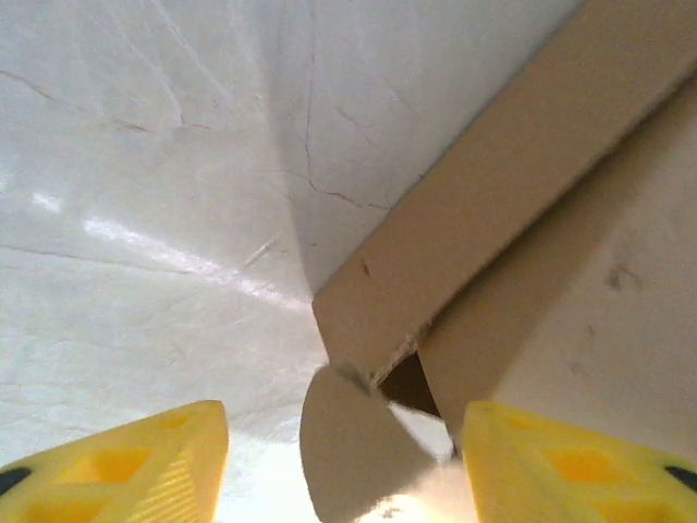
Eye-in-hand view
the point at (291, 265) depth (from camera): 17.0 cm
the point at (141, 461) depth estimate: 7.0 cm
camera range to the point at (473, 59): 14.8 cm
